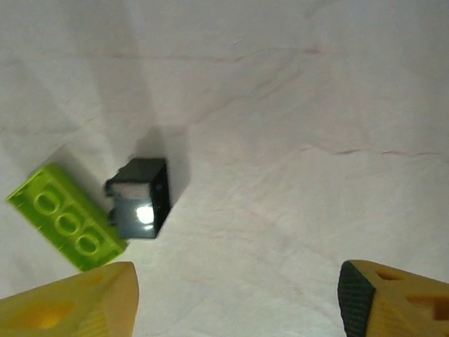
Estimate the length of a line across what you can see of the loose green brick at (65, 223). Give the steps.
Physical span ≈ 3.4 cm
Endpoints: (49, 240), (90, 198)
Span in pixels = sqrt((90 - 49)^2 + (240 - 198)^2) = 59 px
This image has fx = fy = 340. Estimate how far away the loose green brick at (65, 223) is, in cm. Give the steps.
Depth = focal length * physical span / span in pixels = 340 * 3.4 / 59 = 19.6 cm
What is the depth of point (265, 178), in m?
0.182
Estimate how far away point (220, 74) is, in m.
0.167
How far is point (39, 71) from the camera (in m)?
0.173
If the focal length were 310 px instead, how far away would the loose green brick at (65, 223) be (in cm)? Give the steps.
Depth = focal length * physical span / span in pixels = 310 * 3.4 / 59 = 17.9 cm
